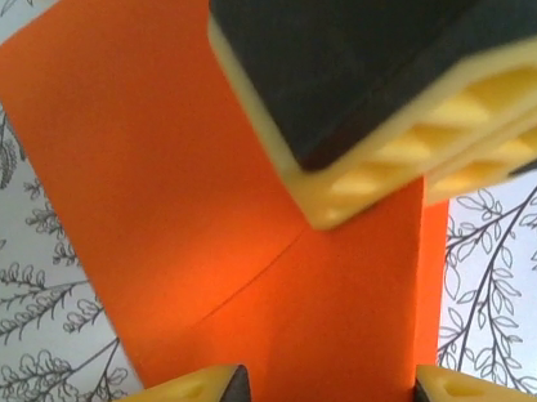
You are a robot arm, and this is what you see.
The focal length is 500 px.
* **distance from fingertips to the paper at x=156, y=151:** 2.8 inches
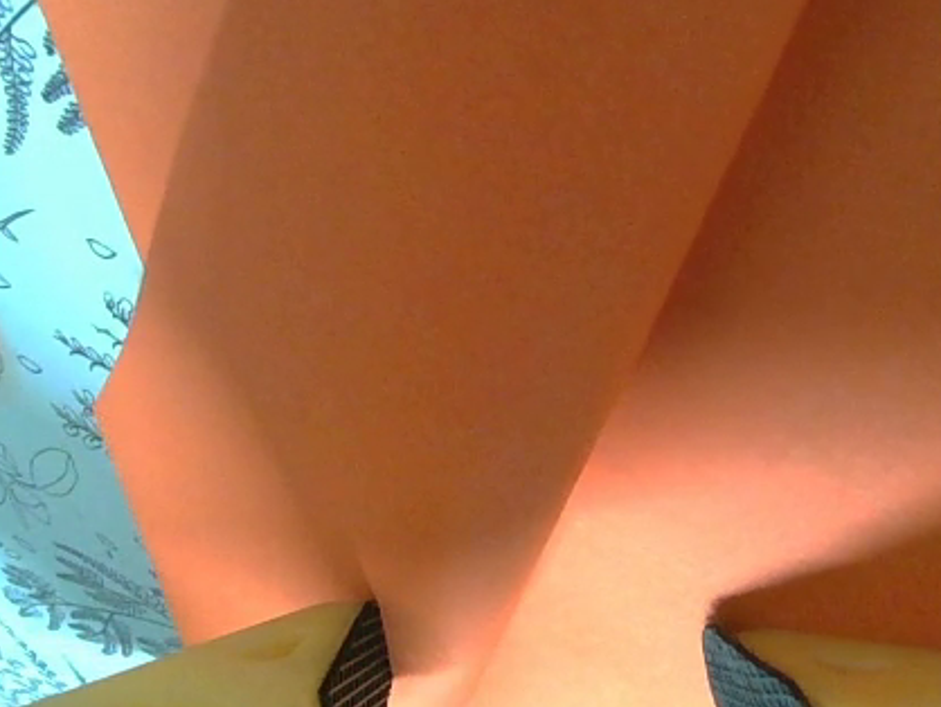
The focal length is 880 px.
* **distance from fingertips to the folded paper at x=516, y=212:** 2.0 inches
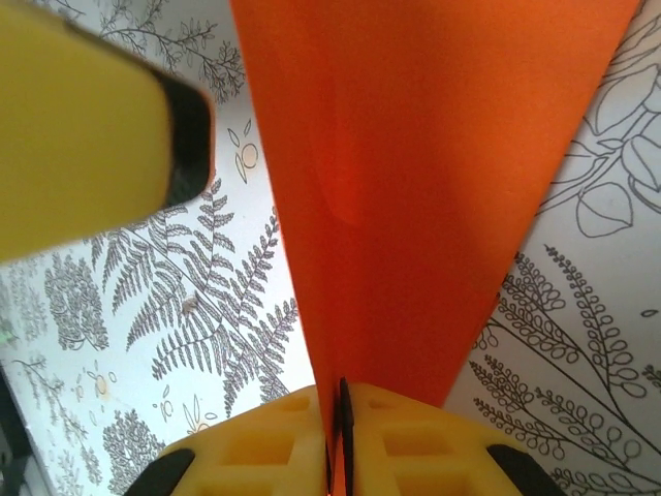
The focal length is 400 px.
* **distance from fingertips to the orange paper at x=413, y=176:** 2.1 inches
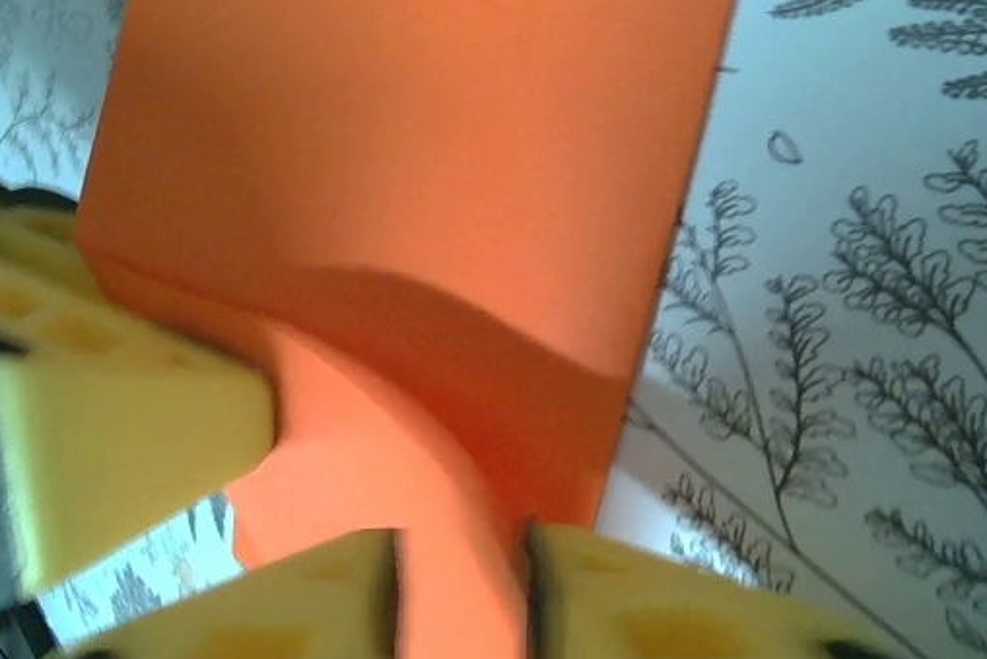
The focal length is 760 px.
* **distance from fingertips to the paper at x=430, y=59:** 2.6 inches
